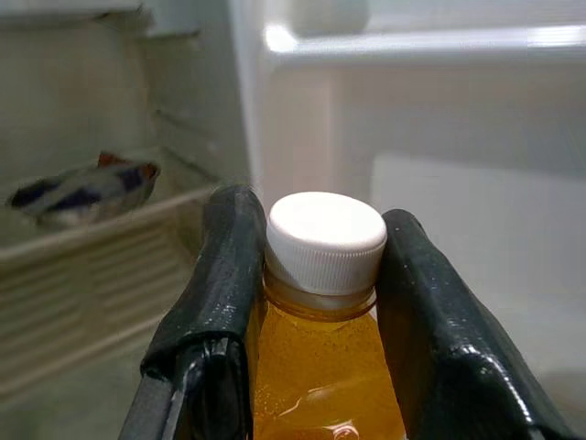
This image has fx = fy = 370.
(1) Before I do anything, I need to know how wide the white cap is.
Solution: 25 mm, roughly.
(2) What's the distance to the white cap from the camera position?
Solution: Looks like 76 mm.
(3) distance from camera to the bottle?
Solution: It's roughly 94 mm from the lens.
